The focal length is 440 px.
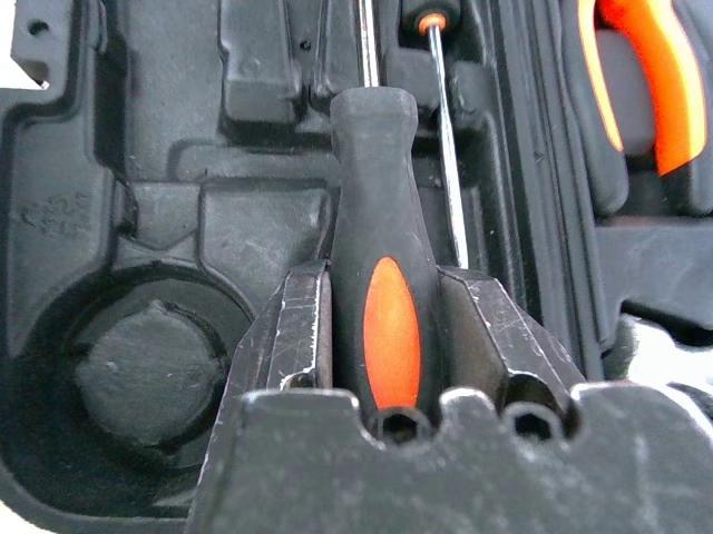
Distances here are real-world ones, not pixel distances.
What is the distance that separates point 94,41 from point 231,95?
0.038 meters

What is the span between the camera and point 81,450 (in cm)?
9.6

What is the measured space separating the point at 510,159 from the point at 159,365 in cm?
11.2

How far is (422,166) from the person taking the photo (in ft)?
0.445

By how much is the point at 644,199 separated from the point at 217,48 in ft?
0.483

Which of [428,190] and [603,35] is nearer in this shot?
[428,190]

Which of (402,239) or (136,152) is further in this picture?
(136,152)

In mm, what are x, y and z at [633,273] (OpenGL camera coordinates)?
(85, -3, -134)

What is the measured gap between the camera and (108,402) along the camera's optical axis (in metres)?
0.101

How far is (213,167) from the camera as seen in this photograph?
0.130 m

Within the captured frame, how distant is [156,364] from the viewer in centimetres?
10.5

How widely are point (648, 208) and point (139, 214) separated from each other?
15.6 centimetres

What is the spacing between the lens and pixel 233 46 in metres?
0.126

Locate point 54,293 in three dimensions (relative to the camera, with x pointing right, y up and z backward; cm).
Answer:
(-6.9, -0.7, -10.3)

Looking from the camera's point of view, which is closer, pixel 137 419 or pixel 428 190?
pixel 137 419

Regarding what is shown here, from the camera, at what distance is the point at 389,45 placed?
5.43 inches

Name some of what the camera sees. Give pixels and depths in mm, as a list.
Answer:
- black screwdriver (377, 211): 87 mm

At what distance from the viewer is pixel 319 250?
116 millimetres
